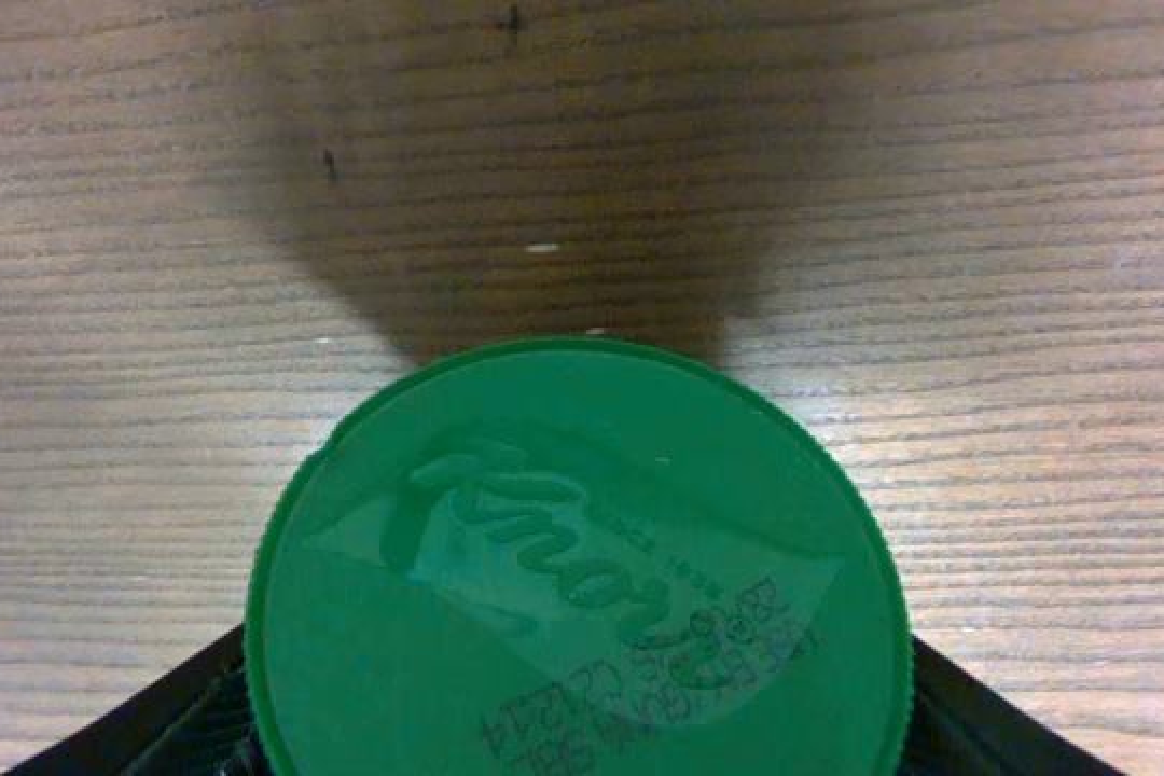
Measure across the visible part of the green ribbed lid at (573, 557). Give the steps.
Physical size: about 6.3 cm
Edges: (259, 557), (889, 557)
Size in pixels = 889 - 259 = 630 px
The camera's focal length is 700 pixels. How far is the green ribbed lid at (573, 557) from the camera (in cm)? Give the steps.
Depth = focal length * physical size / size in pixels = 700 * 6.3 / 630 = 7.0 cm
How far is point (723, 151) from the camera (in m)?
0.112
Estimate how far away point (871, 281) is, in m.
0.119
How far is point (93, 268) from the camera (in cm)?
12.4
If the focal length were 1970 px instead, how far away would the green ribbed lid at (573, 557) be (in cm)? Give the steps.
Depth = focal length * physical size / size in pixels = 1970 * 6.3 / 630 = 19.7 cm
